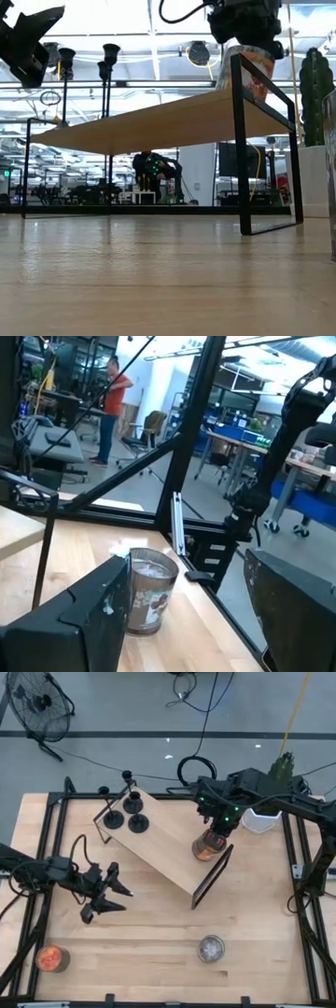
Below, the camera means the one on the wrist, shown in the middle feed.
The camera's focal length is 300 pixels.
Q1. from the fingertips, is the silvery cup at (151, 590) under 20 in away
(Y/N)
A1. Y

